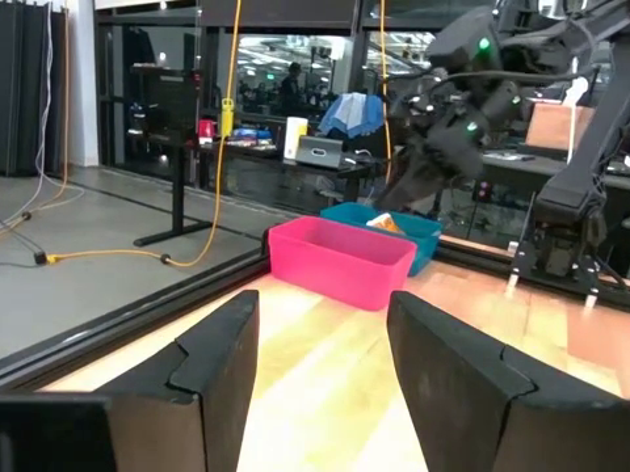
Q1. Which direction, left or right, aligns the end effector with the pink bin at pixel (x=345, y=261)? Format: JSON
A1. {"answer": "right"}

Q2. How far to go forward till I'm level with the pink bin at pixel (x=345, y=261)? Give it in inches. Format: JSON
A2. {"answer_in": 15.7}

